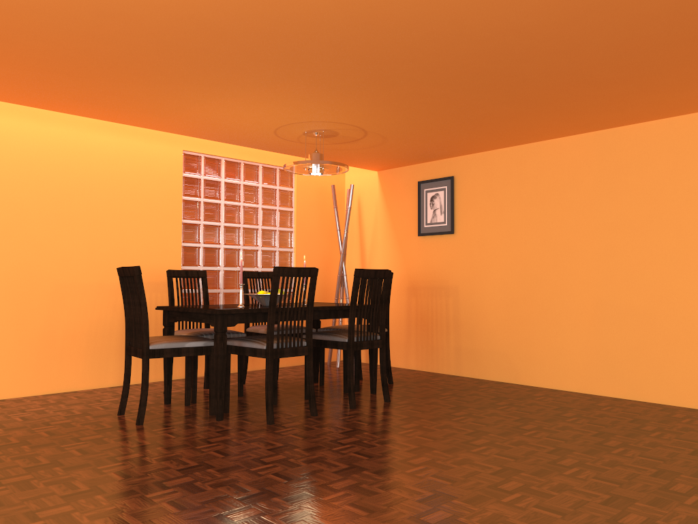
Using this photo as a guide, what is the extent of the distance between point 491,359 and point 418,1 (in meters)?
2.98

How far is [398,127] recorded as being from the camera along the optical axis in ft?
12.8

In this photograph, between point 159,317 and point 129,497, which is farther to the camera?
point 159,317

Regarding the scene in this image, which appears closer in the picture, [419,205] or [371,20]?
[371,20]

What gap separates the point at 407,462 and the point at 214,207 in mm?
2943

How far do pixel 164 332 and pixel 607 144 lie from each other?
3.01m

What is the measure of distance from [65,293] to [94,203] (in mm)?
629

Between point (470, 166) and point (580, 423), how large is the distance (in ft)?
7.30

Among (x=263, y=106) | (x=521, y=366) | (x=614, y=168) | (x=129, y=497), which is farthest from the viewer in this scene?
(x=521, y=366)

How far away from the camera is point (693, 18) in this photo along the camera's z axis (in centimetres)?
227

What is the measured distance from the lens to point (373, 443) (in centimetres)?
270

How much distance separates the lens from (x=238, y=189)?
4911mm

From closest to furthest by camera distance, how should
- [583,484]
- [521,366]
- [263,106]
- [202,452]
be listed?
[583,484], [202,452], [263,106], [521,366]

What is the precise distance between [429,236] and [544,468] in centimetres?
279

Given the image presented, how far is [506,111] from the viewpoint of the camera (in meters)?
3.51

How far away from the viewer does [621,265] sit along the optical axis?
3809 mm

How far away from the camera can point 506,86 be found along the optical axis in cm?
306

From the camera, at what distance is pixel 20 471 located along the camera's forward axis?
2.28 meters

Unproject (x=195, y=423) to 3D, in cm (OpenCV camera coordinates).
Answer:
(-78, 82, 308)

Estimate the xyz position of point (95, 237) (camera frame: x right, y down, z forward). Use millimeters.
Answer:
(-1716, -164, 4097)

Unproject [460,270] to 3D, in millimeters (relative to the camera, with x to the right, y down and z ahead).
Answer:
(868, 66, 4709)

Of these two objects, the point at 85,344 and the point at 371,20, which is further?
the point at 85,344

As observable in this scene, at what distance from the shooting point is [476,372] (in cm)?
458
